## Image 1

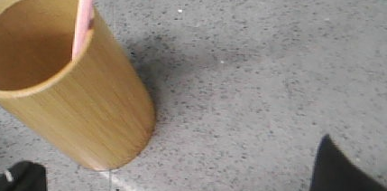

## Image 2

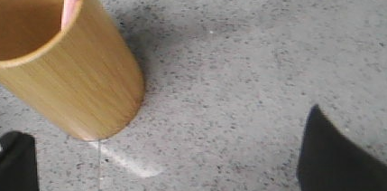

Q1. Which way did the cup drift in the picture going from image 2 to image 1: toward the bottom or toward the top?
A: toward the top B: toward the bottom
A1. B: toward the bottom

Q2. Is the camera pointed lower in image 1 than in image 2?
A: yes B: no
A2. B: no

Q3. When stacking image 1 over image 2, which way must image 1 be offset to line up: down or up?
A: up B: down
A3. A: up

